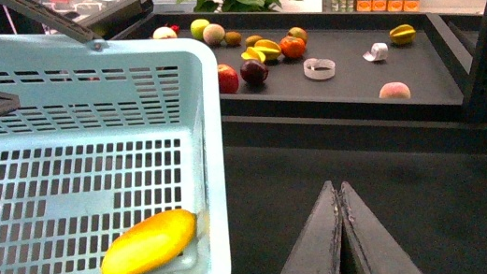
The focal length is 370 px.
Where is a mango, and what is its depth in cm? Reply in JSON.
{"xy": [158, 237], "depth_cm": 45.6}
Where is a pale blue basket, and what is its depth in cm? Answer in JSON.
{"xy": [112, 139], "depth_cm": 54.7}
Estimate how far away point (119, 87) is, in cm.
45.8
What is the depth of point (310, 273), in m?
0.07
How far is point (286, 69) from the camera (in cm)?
120.2
